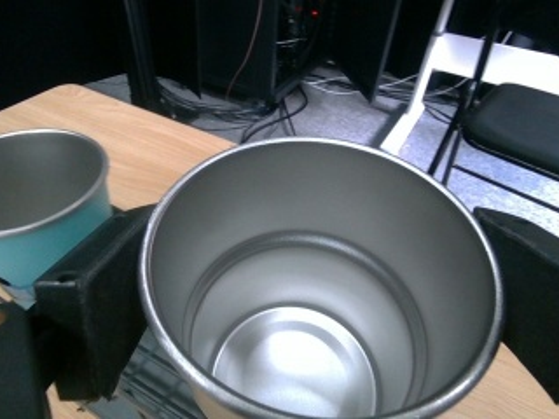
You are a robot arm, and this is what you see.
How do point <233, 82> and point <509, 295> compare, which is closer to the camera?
Point <509, 295>
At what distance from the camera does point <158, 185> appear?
1.4 ft
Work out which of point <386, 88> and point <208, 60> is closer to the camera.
Point <208, 60>
